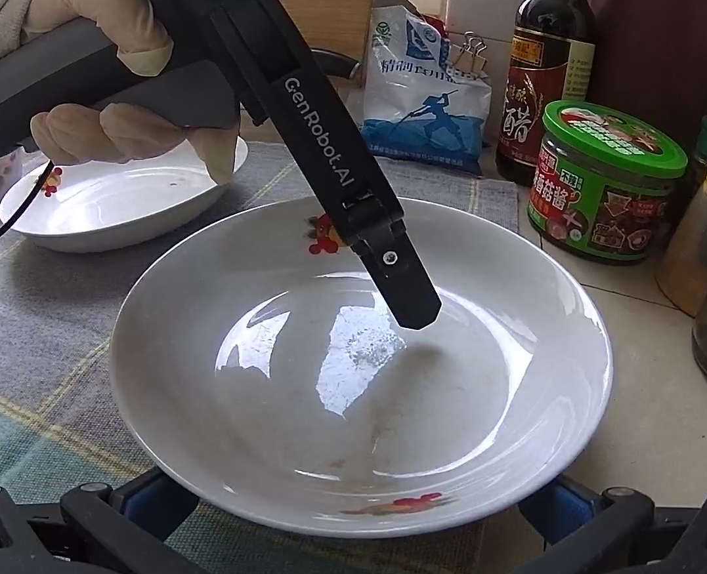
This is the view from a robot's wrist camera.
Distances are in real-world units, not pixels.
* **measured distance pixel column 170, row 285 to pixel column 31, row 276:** 15.3 cm
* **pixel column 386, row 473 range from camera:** 14.0 cm
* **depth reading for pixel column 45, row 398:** 18.2 cm
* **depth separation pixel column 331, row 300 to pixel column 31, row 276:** 5.4 cm
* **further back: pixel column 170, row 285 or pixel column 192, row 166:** pixel column 192, row 166
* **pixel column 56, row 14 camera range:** 14.3 cm
